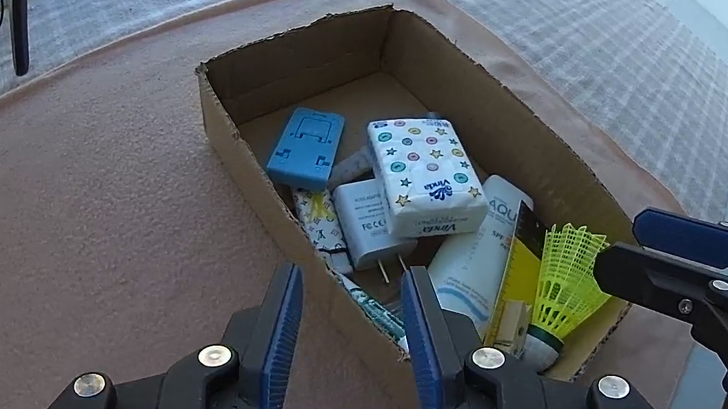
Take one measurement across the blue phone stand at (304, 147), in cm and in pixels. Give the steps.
Actual size ≈ 3.8 cm
Edges: (278, 139), (335, 158)
Size in pixels = √((335 - 278)² + (158 - 139)²) = 60 px
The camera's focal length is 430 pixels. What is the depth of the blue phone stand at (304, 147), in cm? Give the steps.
Distance = focal length · actual size / size in pixels = 430 · 3.8 / 60 = 27.2 cm
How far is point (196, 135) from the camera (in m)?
0.283
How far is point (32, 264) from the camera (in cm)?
20.2
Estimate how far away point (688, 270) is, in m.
0.104
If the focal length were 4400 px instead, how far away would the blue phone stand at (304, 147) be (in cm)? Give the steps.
Distance = focal length · actual size / size in pixels = 4400 · 3.8 / 60 = 278.7 cm
